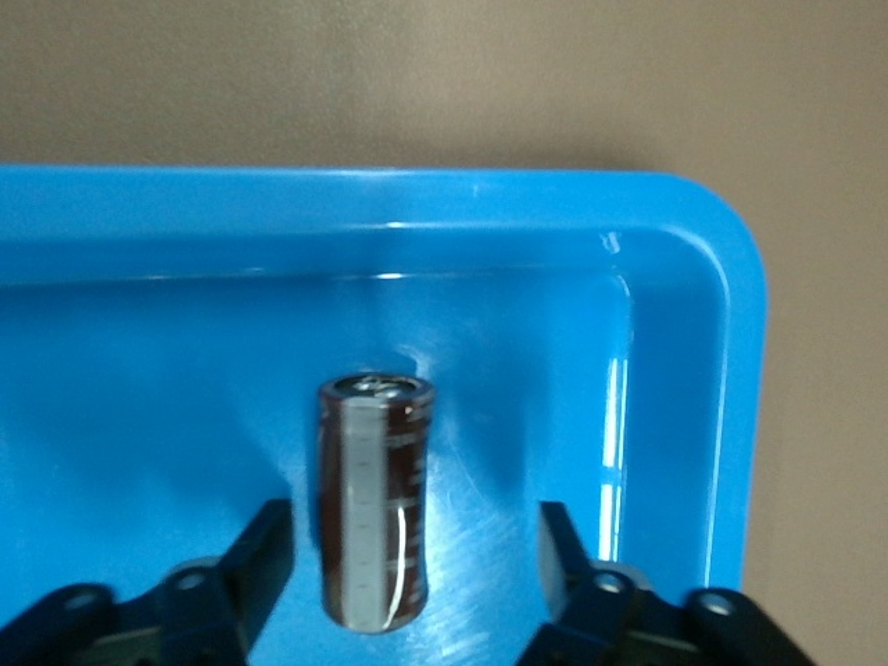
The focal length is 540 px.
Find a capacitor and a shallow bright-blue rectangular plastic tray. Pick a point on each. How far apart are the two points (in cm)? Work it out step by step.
Capacitor: pixel (373, 502), depth ~ 12.9 cm
Shallow bright-blue rectangular plastic tray: pixel (695, 250), depth ~ 13.7 cm
Difference across the image ~ 10.2 cm
Depth difference = 13.7 - 12.9 = 0.8 cm
Distance = sqrt(difference across the image**2 + depth difference**2) = sqrt(10.2**2 + 0.8**2) = 10.2 cm
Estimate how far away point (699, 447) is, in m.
0.15
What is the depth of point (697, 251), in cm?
13.7
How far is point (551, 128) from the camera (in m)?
0.15
